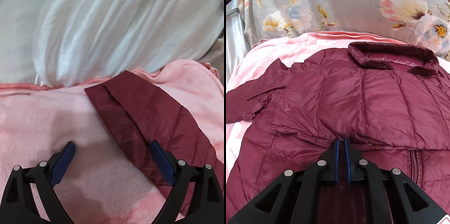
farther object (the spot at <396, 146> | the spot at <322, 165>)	the spot at <396, 146>
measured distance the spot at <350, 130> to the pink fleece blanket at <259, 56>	43.5 centimeters
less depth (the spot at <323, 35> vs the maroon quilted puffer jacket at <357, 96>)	the maroon quilted puffer jacket at <357, 96>
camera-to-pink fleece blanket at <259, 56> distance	28.7 centimeters
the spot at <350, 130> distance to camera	11.0 centimeters
